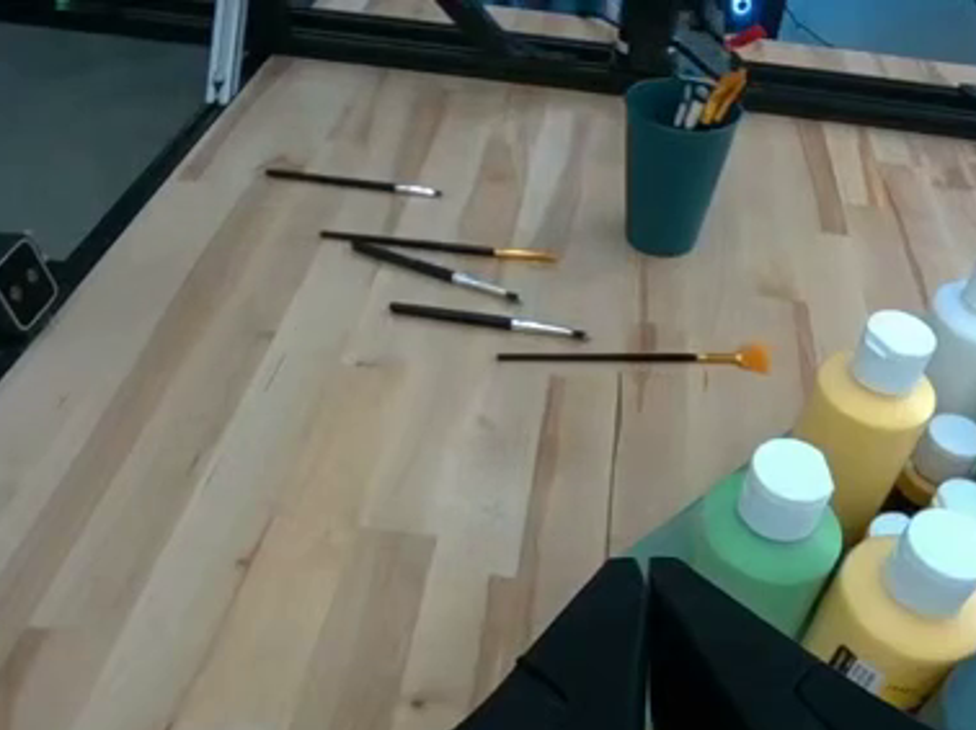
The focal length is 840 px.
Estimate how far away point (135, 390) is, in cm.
48.8
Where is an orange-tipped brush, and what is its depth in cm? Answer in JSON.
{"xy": [750, 357], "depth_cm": 55.8}
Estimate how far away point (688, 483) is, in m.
0.478
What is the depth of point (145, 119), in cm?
230.0
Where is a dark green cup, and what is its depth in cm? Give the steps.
Position in the image: (675, 156)
Edges: (626, 166), (721, 166)
Apparent size = 721 - 626 = 95 px
Real size ≈ 6.6 cm
Depth = focal length · real size / apparent size = 840 · 6.6 / 95 = 58.4 cm
